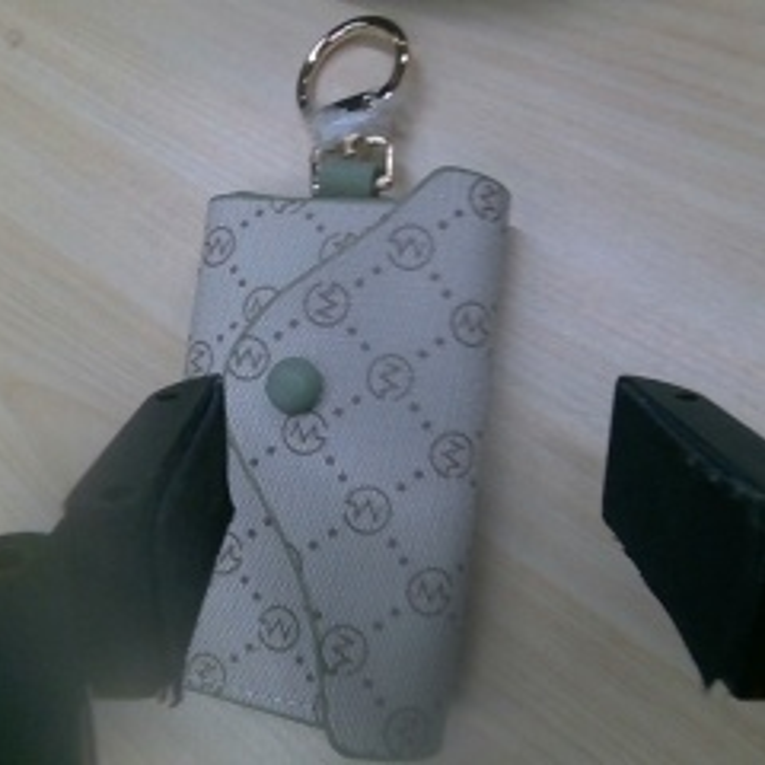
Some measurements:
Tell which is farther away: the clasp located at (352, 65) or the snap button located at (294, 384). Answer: clasp
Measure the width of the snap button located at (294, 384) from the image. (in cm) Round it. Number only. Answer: 1
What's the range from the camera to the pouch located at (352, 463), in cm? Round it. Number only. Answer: 12
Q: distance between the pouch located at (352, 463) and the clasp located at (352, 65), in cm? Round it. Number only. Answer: 10
